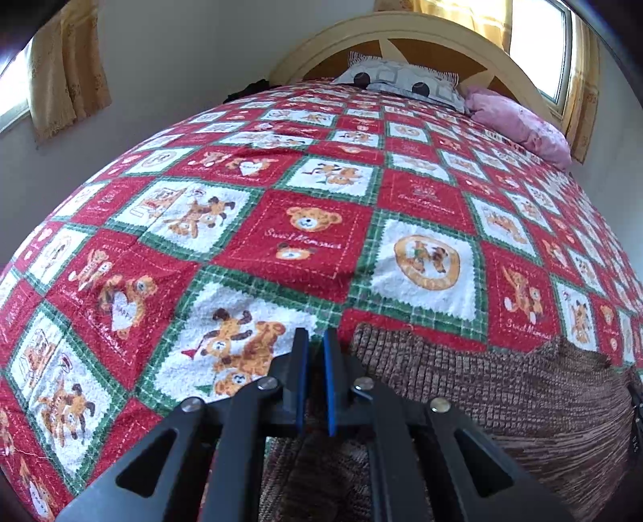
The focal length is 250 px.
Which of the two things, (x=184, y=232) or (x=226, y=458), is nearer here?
(x=226, y=458)

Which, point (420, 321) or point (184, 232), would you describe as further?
point (184, 232)

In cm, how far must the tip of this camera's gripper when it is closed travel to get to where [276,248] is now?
6.5

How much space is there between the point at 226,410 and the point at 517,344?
0.167 meters

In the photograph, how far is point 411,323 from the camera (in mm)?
126

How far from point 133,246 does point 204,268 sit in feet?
0.263

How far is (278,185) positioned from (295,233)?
2.80 inches

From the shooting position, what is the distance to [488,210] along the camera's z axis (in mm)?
210

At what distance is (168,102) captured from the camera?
0.951m

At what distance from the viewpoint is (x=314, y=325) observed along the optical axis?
0.126m

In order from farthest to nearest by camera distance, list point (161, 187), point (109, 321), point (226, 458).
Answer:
point (161, 187)
point (109, 321)
point (226, 458)

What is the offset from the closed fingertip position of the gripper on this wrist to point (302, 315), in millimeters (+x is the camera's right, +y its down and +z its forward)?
(-6, -13, 0)

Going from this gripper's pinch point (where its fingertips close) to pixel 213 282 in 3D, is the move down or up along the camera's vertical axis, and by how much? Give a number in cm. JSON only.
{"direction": "up", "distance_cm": 2.9}

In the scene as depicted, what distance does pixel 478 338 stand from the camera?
11.8 cm

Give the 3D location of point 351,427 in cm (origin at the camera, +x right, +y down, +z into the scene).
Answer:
(1.1, 4.4, 6.0)

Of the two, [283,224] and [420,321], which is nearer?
[420,321]

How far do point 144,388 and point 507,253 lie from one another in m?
0.280

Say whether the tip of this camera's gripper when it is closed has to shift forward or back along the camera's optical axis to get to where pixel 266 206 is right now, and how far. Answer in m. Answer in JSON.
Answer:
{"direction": "forward", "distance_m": 0.061}

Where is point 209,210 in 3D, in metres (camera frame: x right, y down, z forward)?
(-0.088, -0.054, 0.190)

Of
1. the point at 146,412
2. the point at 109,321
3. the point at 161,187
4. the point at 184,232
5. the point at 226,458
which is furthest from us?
the point at 161,187

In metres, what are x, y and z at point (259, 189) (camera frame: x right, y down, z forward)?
(-0.049, -0.076, 0.208)

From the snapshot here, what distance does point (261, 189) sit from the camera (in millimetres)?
208

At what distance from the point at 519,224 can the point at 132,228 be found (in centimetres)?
40.4

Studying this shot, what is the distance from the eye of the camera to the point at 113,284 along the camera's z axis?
13.7cm

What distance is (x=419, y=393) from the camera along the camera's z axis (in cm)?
9.8

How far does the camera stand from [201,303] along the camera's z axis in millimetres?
134

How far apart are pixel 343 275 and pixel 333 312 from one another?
24mm
